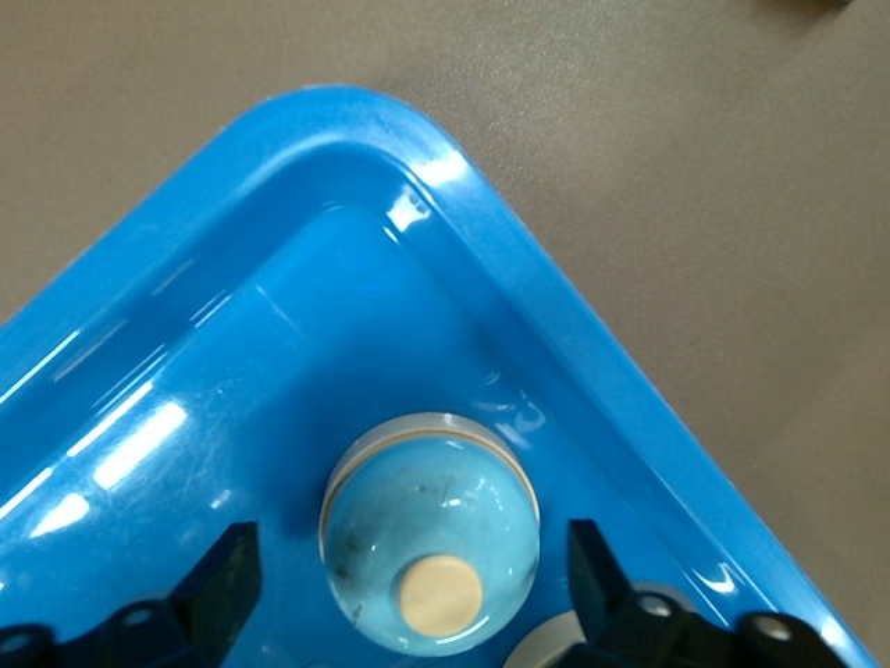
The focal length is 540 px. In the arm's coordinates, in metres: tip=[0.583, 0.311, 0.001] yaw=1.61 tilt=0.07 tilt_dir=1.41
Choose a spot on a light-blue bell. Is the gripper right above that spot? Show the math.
Light-blue bell: pixel (433, 537)
Going straight down, the gripper lands at: (412, 532)
Gap right in the image ≈ 0.005 m
Gap up in the image ≈ 0.017 m
Image right, in the arm's axes = (cos(yaw), sin(yaw)) = (cos(1.61), sin(1.61)) = (-0.039, 0.999)
Image up, in the arm's axes = (-sin(yaw), cos(yaw)) = (-0.999, -0.039)
Move = gap right × image right + gap up × image up = 0.005 × (-0.039, 0.999) + 0.017 × (-0.999, -0.039) = (-0.017, 0.004) m
Goal = tip + move = (0.583, 0.311) + (-0.017, 0.004) = (0.566, 0.315) m
Length of the move = √((-0.017)² + 0.004²) = 0.017 m
Lined up (within 0.02 m)? 0.017 < 0.02, so yes
